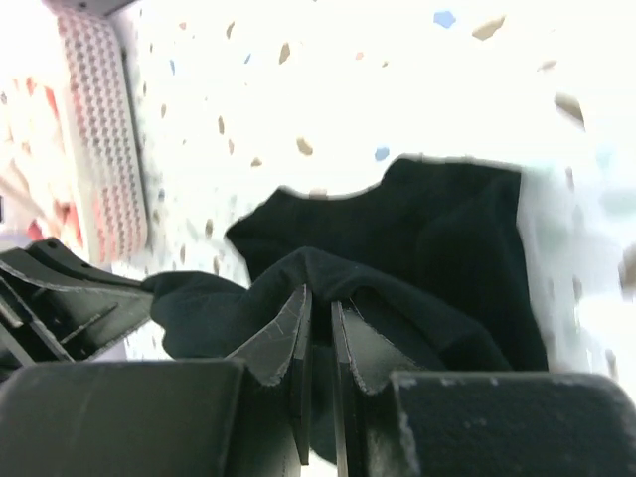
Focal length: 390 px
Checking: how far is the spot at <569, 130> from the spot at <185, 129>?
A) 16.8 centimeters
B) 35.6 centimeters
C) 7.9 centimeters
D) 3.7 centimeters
B) 35.6 centimeters
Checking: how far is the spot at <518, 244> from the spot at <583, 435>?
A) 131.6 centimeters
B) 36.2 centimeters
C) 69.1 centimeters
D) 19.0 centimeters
D) 19.0 centimeters
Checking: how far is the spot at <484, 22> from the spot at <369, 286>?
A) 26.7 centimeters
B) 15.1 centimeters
B) 15.1 centimeters
